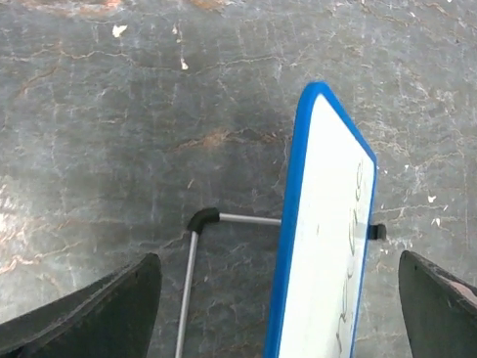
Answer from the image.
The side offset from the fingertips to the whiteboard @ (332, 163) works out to 0.03 m right.
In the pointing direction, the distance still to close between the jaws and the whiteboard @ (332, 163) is 0.07 m.
